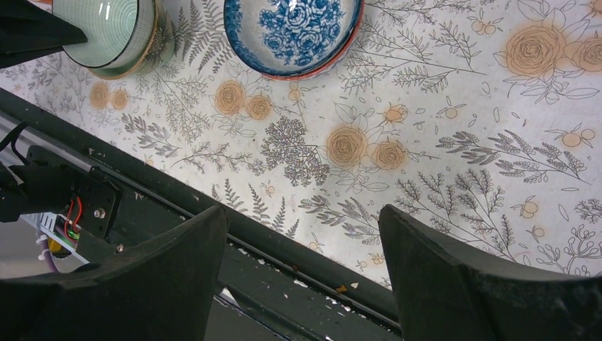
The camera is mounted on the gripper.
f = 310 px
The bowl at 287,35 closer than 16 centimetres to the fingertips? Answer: No.
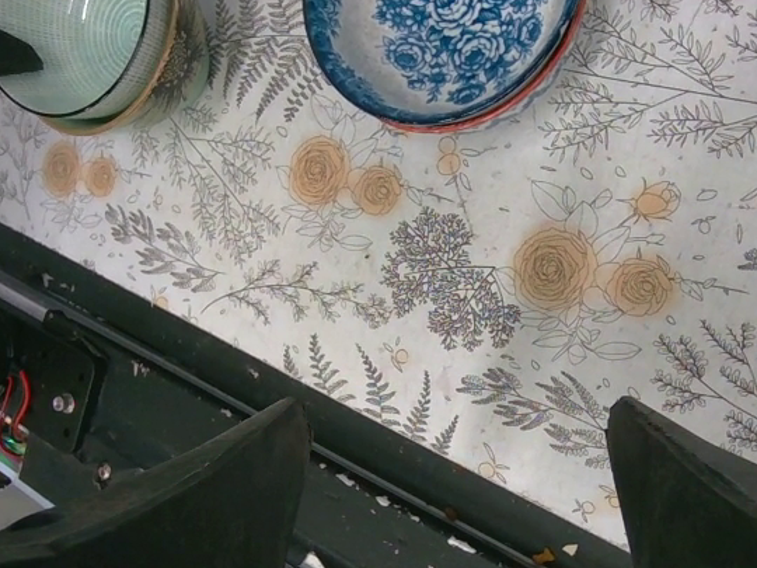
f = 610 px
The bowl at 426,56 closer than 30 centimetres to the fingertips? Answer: Yes.
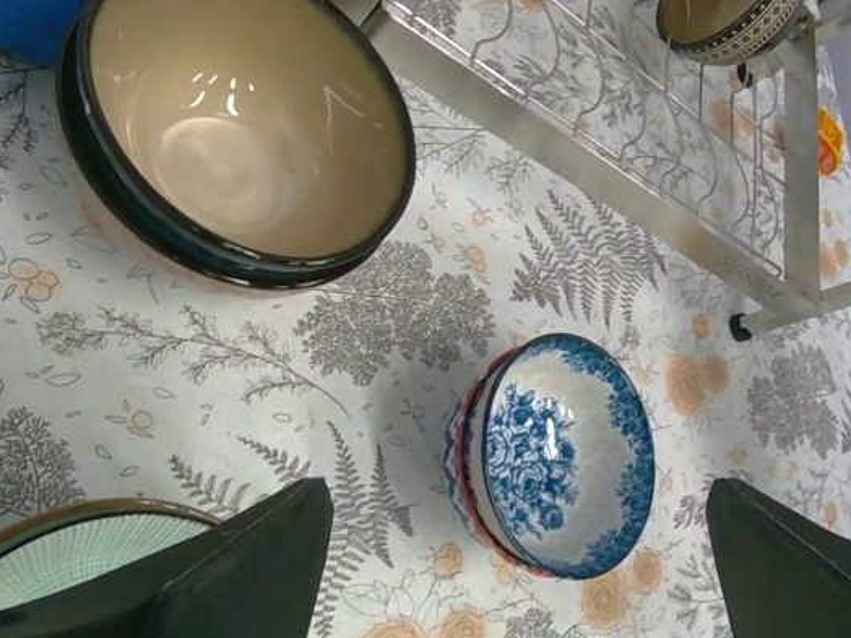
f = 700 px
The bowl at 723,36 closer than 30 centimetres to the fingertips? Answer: No.
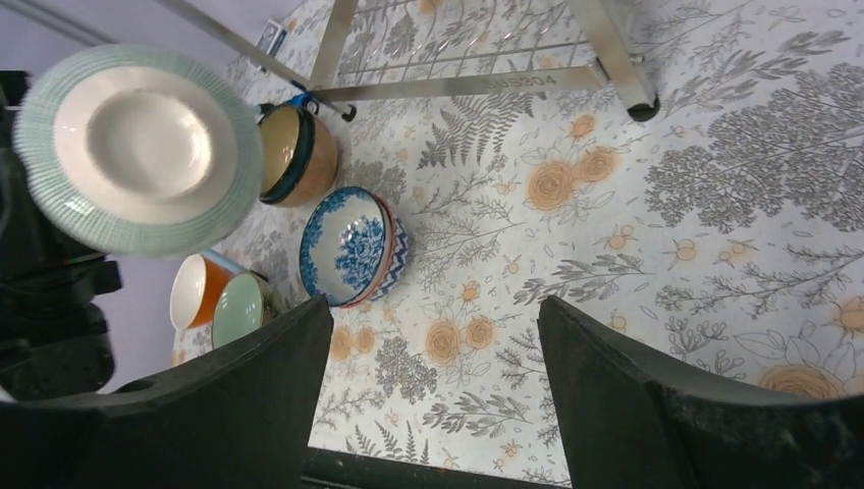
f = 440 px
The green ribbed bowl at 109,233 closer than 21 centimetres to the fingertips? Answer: Yes.
